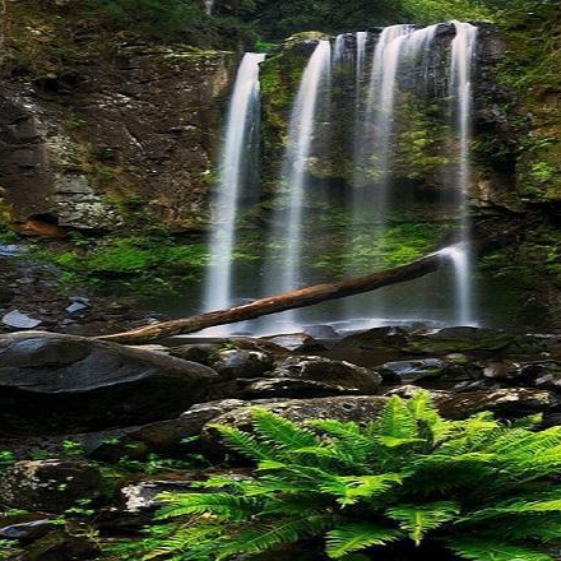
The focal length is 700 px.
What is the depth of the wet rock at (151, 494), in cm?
353.1
